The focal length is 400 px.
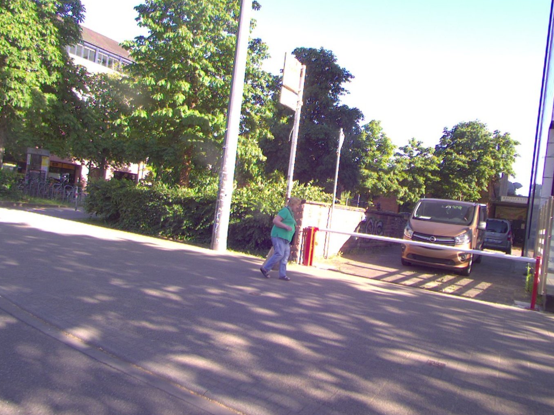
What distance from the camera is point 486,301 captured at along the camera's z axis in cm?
778

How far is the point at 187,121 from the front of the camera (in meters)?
12.3

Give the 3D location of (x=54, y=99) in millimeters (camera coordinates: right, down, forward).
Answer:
(-10726, -4998, 20491)

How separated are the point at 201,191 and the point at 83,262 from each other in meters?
6.14

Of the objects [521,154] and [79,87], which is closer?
[79,87]

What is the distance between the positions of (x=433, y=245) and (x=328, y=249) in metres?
3.19

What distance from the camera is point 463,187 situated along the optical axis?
32.6m

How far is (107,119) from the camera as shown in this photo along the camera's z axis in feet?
111

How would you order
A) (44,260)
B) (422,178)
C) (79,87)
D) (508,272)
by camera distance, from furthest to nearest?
1. (422,178)
2. (79,87)
3. (508,272)
4. (44,260)

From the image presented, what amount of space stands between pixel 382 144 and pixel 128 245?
27547 millimetres

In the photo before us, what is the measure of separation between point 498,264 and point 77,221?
48.8 feet

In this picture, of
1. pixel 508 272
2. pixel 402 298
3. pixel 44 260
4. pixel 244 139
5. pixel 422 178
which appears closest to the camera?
pixel 402 298

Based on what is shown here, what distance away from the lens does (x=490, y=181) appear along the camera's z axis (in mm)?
34535

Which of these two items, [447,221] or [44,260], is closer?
[44,260]

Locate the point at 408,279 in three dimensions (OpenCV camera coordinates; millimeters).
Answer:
(3122, 1661, 9298)

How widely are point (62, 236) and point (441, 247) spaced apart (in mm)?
9451

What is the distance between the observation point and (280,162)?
898 inches

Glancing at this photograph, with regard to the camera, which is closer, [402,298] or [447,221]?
[402,298]

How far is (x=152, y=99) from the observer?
14135 millimetres

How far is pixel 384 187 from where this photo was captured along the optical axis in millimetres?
31625

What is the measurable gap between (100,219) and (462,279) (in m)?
13.0

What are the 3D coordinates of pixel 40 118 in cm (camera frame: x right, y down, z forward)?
(-1106, -400, 1994)

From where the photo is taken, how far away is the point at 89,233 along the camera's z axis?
12.1 meters
